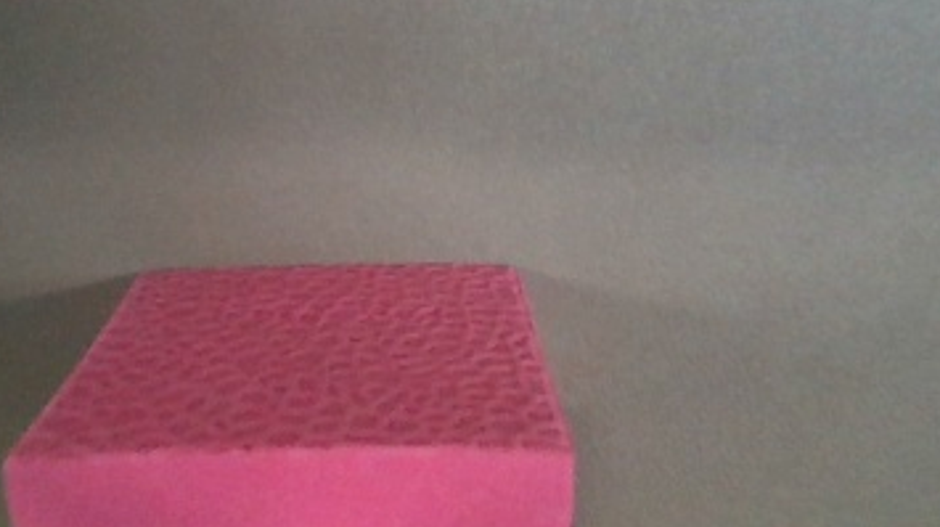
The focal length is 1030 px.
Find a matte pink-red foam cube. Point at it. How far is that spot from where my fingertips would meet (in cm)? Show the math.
Where the fingertips would meet: at (328, 486), depth ≈ 16.4 cm
Matte pink-red foam cube: at (268, 432), depth ≈ 10.9 cm
Ahead = object depth − fingertip depth = 10.9 − 16.4 = -5.5 cm
Right of the fingertips ≈ -0.3 cm
Down from the fingertips ≈ -2.6 cm
Total distance = √(ahead² + right² + down²) = √((-5.5)² + (-0.3)² + (-2.6)²) = 6.1 cm
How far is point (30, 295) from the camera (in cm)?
16.4
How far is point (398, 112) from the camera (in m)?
0.158
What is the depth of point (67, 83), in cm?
15.7
